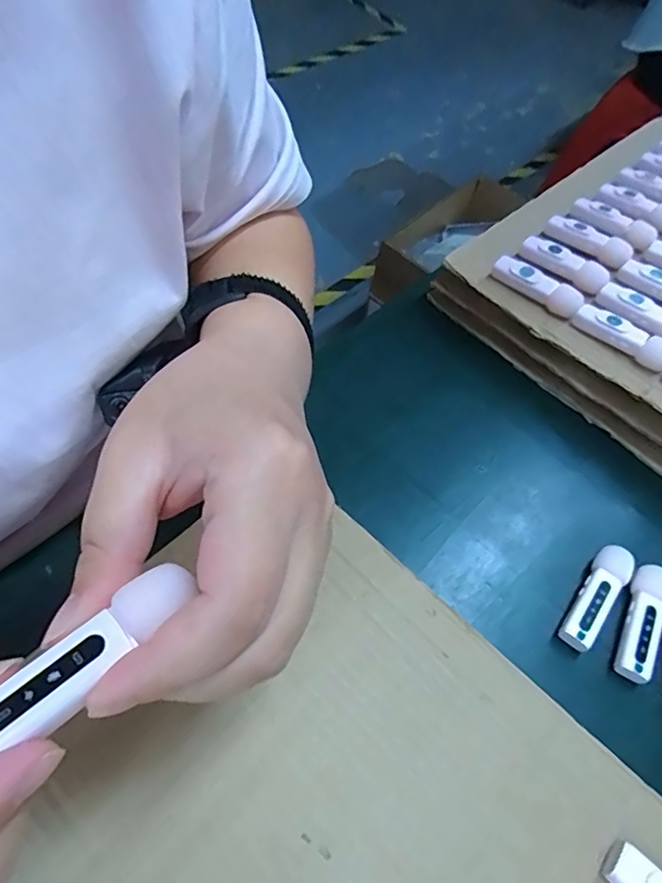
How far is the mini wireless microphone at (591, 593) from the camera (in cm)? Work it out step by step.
Edges: (624, 547), (567, 645)
Physical size parallel to the image plane ≈ 6.2 cm
Apparent size = sqrt((624 - 567)^2 + (645 - 547)^2) = 113 px
Focal length ≈ 540 px
Depth = focal length * physical size / apparent size = 540 * 6.2 / 113 = 29.6 cm
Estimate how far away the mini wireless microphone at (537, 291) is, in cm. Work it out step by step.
Edges: (497, 261), (578, 310)
Physical size parallel to the image plane ≈ 6.6 cm
Apparent size = sqrt((578 - 497)^2 + (310 - 261)^2) = 95 px
Depth = focal length * physical size / apparent size = 540 * 6.6 / 95 = 37.5 cm
